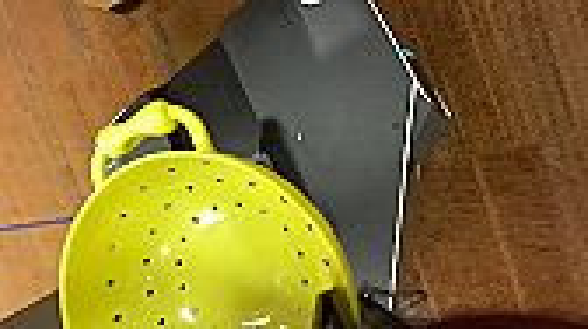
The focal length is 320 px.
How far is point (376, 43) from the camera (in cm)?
42.3
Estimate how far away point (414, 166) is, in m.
0.494
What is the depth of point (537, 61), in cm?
60.4
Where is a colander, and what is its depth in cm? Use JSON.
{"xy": [204, 250], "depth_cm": 16.2}
